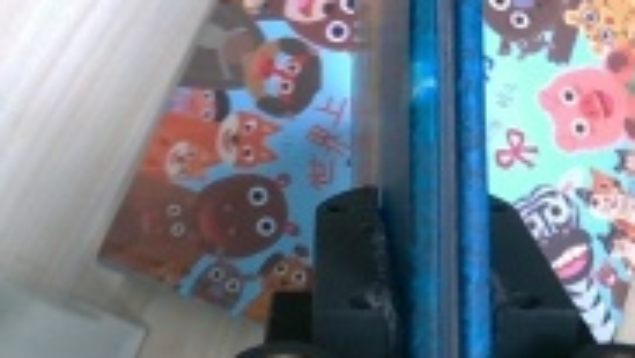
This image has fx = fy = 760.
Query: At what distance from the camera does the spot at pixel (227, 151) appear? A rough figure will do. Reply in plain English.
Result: I'd estimate 0.39 meters.
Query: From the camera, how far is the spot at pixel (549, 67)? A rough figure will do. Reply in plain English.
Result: It's roughly 0.41 meters from the lens.
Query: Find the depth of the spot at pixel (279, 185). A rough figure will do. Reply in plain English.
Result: Somewhere near 0.38 meters.
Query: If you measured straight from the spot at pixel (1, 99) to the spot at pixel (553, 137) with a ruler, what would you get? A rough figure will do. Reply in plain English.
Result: Around 0.30 meters.
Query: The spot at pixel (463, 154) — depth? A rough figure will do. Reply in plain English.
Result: It's about 0.08 meters away.
